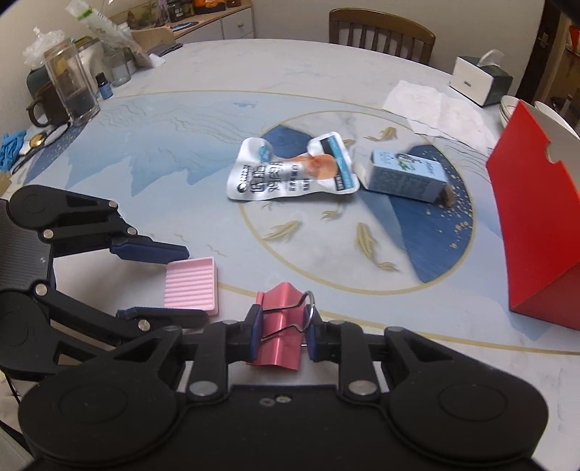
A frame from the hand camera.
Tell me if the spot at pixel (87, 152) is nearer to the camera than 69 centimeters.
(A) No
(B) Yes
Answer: B
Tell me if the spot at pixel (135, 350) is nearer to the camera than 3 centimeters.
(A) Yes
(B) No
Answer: B
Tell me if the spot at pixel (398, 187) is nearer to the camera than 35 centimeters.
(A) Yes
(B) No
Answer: A
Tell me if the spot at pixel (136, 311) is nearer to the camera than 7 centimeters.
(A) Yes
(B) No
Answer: B
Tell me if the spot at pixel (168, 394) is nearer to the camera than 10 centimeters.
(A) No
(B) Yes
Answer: B
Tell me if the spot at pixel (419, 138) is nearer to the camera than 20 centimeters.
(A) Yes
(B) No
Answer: B
